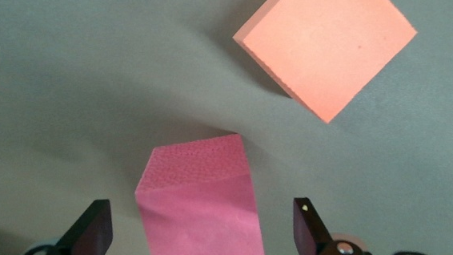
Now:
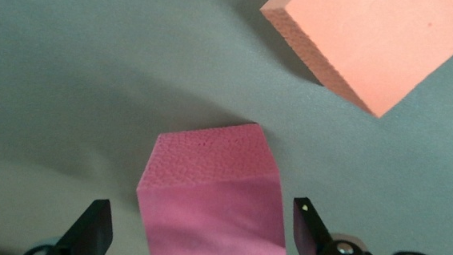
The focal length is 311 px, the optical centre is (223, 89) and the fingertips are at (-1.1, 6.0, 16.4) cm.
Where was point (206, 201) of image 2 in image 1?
[192, 199]
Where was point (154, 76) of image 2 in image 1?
[147, 98]
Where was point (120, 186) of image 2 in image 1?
[119, 187]
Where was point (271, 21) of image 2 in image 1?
[242, 47]
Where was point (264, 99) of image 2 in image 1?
[242, 112]
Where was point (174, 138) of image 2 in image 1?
[166, 150]
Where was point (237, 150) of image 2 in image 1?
[218, 157]
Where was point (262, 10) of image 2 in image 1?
[234, 38]
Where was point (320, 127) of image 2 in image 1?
[293, 133]
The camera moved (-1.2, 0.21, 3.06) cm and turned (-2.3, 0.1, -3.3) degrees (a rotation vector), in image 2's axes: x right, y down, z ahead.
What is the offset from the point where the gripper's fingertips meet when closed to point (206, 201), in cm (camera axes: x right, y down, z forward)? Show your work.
In image 1: (192, 199)
Lens distortion: small
With the camera's turn undone = (192, 199) rotated by (2.3, -0.1, 3.3) degrees = (186, 183)
Disparity in x = 186 - 206 = -20 px
Pixels from centre = 186 - 223 = -37 px
Depth = (focal length * move right - pixels from centre * move ahead) / disparity = (311 * (-1.2) - (-37) * 3.06) / (-20) = (-373.2 - (-113.22)) / (-20) = -259.98 / (-20) = 13.0 cm
Right of the camera = (x - centre x) * depth / focal length = (206 - 223) * 13.0 / 311 = -0.7 cm
Down from the camera = (y - centre y) * depth / focal length = (201 - 89) * 13.0 / 311 = 4.7 cm
Offset = (right, down, depth) - fingertips = (-0.7, 4.7, 13.0) - (-1.1, 6.0, 16.4) = (0.4, -1.3, -3.4) cm
If I closed now, would that point be between the fingertips? maybe
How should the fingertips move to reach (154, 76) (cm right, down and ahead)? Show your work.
In image 1: (147, 98)
Lens distortion: small
With the camera's turn undone = (147, 98) rotated by (2.3, -0.1, 3.3) degrees = (146, 81)
Disparity in x = 146 - 154 = -8 px, too small to triangulate
Depth ~ 17.7 cm
Right of the camera = (x - centre x) * depth / focal length = (154 - 223) * 17.7 / 311 = -3.9 cm
Down from the camera = (y - centre y) * depth / focal length = (76 - 89) * 17.7 / 311 = -0.7 cm
Offset = (right, down, depth) - fingertips = (-3.9, -0.7, 17.7) - (-1.1, 6.0, 16.4) = (-2.8, -6.7, 1.3) cm
If I closed now, would that point be between the fingertips? no
